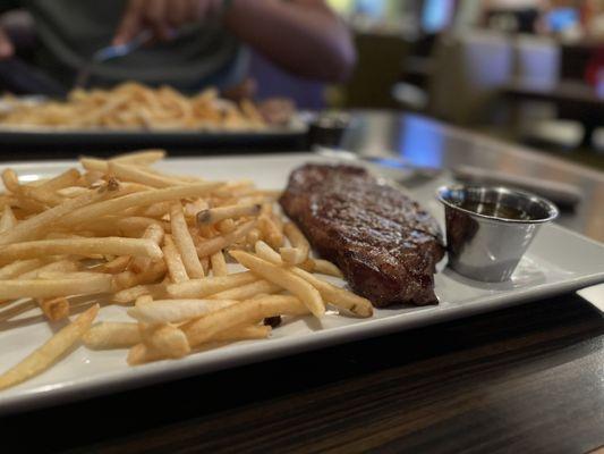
* **nearer item, the dipping sauce vs the french fry at pixel (137,201):** french fry
* **range to the stainless steel sauce cup at pixel (491,232) (metres):** 0.385
* **line length the french fry at pixel (137,201) to the grilled steak at pixel (367,232) (metres):** 0.120
* **far object pixel (98,133) vs pixel (246,282):** pixel (98,133)
* **direct distance the stainless steel sauce cup at pixel (491,232)–the dipping sauce at pixel (494,210) (metres):** 0.041
* **the grilled steak at pixel (367,232)/pixel (235,389) farther from lens:** grilled steak at pixel (367,232)
